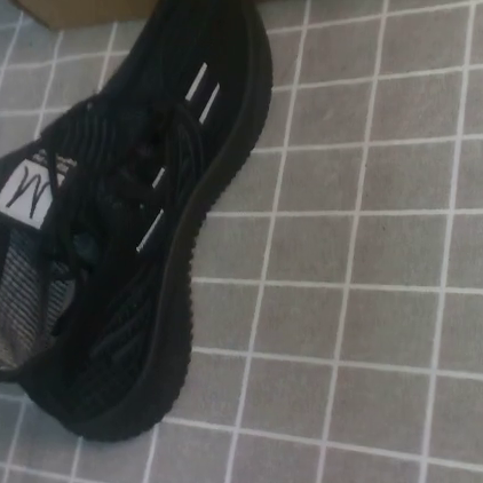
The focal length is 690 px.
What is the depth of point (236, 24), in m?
0.401
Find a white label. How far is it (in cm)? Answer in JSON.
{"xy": [24, 199], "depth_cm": 36.8}
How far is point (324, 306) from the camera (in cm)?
34.8
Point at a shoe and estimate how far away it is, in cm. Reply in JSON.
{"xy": [101, 205], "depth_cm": 37.4}
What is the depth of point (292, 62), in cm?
40.3
